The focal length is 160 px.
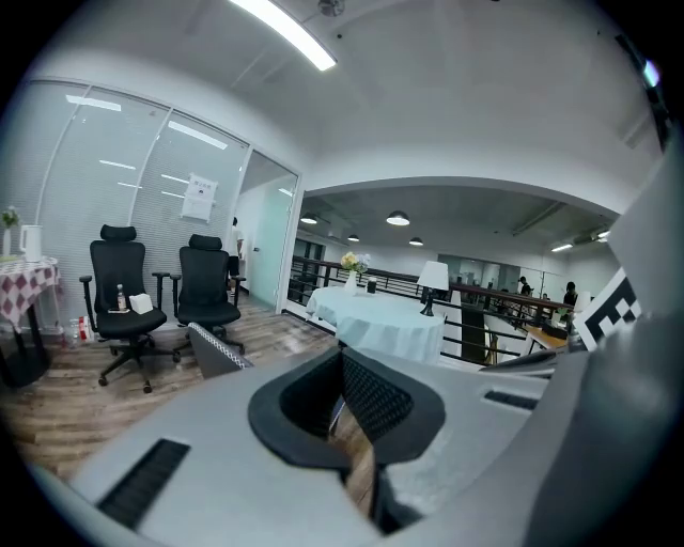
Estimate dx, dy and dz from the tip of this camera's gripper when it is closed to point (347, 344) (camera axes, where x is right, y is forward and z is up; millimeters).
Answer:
(27, 694, -340)

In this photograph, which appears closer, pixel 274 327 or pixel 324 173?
pixel 274 327

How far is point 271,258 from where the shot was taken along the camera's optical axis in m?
2.672

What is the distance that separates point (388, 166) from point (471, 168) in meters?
1.025

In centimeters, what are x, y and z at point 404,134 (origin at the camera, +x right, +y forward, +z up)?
(87.4, 174.9, 188.7)

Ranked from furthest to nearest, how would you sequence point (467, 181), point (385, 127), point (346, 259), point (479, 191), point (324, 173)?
point (479, 191) → point (324, 173) → point (385, 127) → point (467, 181) → point (346, 259)

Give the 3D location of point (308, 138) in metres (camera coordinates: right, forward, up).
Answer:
(-0.597, 2.410, 2.396)

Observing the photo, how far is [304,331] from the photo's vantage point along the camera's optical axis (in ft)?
6.885

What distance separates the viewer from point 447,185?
5.316ft

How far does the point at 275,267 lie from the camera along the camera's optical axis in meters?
2.610

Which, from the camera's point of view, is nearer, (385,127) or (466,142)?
(466,142)

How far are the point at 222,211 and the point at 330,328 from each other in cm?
207.0

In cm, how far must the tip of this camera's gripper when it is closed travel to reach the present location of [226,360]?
29.0

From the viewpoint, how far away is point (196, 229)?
1374 millimetres

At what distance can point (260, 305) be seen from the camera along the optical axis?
2.790 meters

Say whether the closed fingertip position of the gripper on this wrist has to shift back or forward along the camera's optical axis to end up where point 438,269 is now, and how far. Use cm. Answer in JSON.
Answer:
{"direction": "forward", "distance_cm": 86.6}

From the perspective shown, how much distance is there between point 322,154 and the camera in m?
2.539

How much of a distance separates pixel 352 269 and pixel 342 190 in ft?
5.739

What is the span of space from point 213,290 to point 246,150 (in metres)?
1.809

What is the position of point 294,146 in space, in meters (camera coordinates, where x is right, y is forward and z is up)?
(-0.780, 2.244, 2.060)

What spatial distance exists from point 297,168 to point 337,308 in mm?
2569

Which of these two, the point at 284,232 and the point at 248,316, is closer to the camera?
the point at 248,316

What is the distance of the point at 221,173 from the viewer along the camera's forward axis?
1.483 m

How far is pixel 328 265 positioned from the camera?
2.397 m

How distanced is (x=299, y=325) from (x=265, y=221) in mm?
2007

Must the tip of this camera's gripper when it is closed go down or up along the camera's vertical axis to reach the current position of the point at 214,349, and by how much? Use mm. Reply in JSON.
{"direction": "down", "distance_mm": 109}

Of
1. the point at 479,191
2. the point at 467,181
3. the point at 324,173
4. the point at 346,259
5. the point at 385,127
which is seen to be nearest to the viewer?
the point at 346,259
